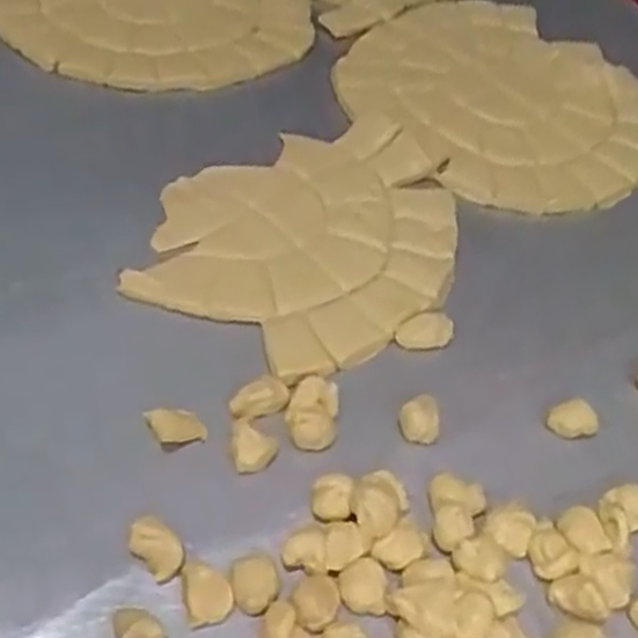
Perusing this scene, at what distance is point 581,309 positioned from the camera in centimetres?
68.1

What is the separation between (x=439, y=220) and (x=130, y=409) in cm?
30.8

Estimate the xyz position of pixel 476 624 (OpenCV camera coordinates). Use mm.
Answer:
(89, 172, 482)

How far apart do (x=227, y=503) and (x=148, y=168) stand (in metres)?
0.36

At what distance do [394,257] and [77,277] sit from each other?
24.9cm

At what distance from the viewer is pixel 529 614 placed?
1.772ft

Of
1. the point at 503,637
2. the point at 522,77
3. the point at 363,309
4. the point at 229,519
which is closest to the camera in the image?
the point at 503,637

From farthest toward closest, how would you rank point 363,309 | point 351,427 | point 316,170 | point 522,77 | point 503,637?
1. point 522,77
2. point 316,170
3. point 363,309
4. point 351,427
5. point 503,637

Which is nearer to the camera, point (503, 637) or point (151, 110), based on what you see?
point (503, 637)

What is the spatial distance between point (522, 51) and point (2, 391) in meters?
0.64

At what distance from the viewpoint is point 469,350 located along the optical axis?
63.6 cm

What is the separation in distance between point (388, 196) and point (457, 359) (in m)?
0.18

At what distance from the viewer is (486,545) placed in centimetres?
51.9

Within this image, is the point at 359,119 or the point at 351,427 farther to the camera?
the point at 359,119

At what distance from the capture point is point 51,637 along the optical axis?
47.0 cm

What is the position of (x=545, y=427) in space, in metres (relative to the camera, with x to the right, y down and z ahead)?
(0.156, 0.075, 0.599)

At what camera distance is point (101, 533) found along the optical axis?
513mm

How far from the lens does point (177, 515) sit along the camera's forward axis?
0.53m

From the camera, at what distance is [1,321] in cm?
63.1

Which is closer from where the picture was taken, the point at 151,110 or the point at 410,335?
the point at 410,335

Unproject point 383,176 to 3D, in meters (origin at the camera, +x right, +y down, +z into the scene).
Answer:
(0.057, -0.124, 0.768)

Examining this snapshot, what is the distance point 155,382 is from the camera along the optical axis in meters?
0.59

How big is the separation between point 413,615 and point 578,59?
0.66 meters
